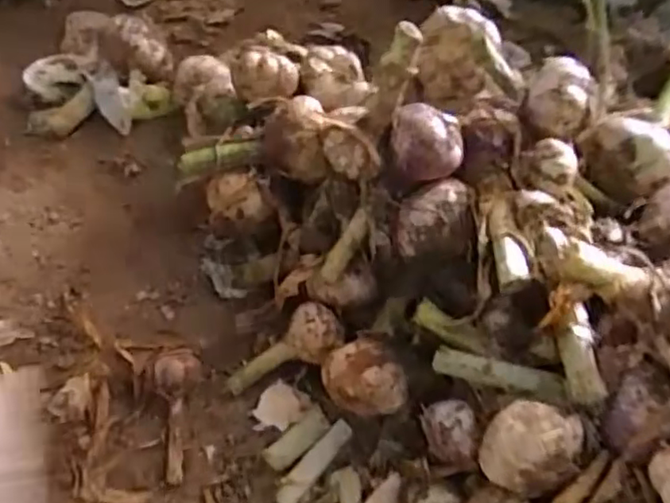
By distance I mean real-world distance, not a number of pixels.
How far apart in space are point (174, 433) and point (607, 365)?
26.8cm

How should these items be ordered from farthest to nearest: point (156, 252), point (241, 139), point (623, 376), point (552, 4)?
point (552, 4), point (156, 252), point (241, 139), point (623, 376)

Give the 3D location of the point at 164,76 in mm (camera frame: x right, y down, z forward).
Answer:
(-156, -159, 569)

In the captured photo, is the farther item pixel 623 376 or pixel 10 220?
pixel 10 220

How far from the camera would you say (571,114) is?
386mm

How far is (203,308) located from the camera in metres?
0.474

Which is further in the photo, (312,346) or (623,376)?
(312,346)

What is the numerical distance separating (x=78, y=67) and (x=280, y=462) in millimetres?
412

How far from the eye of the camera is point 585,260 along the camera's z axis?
0.286 meters

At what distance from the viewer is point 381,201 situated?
40.1 cm

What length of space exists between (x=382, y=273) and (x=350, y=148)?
0.316 ft

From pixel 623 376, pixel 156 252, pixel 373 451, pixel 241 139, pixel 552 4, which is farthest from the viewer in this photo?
pixel 552 4

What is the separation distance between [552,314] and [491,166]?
11.0 centimetres

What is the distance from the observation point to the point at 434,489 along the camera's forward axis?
1.162 ft

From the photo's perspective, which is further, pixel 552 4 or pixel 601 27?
pixel 552 4

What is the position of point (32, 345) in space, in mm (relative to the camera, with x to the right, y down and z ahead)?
(-223, 69, 459)

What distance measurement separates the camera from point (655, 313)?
0.989 feet

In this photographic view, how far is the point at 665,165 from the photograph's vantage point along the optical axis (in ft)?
1.239

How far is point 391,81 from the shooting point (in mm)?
364

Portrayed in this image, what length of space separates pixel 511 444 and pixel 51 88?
51.3 cm

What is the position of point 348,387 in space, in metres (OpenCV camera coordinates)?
(0.008, 0.080, 0.368)

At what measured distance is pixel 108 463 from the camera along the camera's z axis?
1.340 feet

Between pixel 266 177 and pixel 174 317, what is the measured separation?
127 mm
